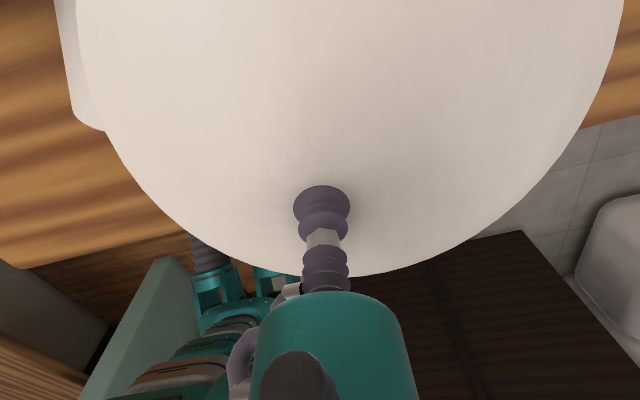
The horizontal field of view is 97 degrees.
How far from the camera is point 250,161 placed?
10.9cm

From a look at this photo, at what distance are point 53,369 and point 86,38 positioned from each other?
1.58 meters

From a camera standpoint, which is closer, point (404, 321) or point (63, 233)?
point (63, 233)

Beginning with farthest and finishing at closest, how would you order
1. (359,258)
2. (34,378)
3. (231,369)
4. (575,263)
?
(575,263)
(34,378)
(359,258)
(231,369)

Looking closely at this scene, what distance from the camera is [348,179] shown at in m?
0.12

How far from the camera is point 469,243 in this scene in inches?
61.69

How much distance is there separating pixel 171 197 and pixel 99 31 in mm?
60

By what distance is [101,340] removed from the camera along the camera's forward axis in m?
1.92

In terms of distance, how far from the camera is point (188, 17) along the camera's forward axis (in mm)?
80

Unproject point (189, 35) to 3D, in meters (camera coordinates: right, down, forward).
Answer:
(-0.038, -0.048, 0.083)

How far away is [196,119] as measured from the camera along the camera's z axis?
0.10 m

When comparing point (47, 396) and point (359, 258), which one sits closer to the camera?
point (359, 258)

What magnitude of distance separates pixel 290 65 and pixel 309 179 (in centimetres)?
4.3

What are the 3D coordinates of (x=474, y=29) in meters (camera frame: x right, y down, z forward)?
(0.046, -0.051, 0.085)

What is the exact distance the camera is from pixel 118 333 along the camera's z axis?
4.112ft

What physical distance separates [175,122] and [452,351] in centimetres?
141.2

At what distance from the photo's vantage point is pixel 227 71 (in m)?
0.09

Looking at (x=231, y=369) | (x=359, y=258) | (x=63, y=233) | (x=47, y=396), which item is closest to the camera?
(x=231, y=369)

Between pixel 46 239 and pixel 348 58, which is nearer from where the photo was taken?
pixel 348 58

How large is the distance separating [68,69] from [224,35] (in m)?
0.23

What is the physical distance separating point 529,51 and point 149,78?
11.9 cm

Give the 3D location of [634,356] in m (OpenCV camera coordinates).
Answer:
(1.554, 0.773, 1.412)

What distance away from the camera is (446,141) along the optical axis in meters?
0.11
